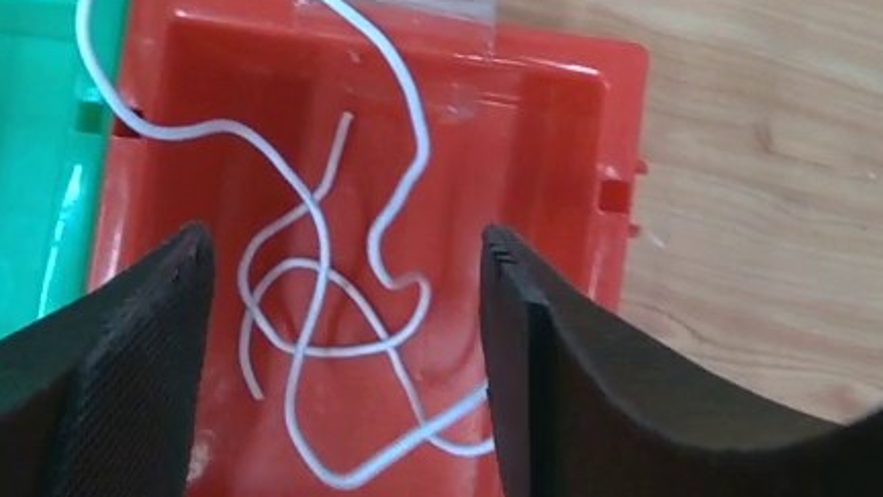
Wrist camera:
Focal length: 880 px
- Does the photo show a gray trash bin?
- No.
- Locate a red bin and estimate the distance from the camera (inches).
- (559,84), 8.2 in
